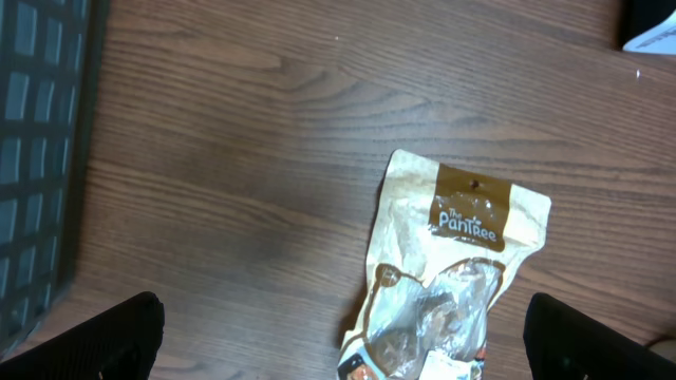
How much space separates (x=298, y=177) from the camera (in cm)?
30.0

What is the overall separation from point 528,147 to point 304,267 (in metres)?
0.230

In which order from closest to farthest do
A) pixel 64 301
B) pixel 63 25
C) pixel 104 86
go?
pixel 63 25
pixel 104 86
pixel 64 301

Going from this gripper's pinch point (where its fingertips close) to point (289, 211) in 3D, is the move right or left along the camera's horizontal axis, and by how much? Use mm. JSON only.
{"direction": "left", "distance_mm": 42}

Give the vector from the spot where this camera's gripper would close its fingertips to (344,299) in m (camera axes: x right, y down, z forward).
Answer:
(0.006, 0.066, 0.221)

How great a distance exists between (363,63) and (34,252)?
27.8 centimetres

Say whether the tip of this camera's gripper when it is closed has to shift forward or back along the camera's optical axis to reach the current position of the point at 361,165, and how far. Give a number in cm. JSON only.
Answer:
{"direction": "forward", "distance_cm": 20.7}

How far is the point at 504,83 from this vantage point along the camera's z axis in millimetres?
300

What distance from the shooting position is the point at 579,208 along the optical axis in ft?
1.046

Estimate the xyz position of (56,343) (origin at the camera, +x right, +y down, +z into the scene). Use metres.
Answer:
(-0.053, 0.028, 0.063)

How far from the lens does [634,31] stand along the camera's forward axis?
288 millimetres

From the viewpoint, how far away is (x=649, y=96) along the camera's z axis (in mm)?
309

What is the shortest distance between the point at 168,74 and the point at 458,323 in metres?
0.328

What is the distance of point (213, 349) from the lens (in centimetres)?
31.6

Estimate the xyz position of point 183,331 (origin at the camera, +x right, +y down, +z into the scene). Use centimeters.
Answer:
(-14.3, 12.9, 31.2)

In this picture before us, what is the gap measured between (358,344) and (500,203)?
17.7 centimetres

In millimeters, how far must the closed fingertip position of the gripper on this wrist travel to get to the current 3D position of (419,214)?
205

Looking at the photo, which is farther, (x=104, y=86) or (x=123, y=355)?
(x=104, y=86)

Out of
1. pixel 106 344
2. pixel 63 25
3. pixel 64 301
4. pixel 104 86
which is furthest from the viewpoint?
pixel 64 301

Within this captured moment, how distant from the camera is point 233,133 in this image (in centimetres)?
29.2

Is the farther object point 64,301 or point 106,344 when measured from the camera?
point 64,301

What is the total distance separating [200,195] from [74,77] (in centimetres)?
12.1

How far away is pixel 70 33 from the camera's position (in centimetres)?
22.1

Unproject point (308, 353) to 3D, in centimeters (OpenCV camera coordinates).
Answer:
(-2.8, 15.2, 32.2)

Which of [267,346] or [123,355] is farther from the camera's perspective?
[267,346]

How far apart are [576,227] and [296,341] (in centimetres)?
28.4

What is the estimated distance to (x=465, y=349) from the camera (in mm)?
304
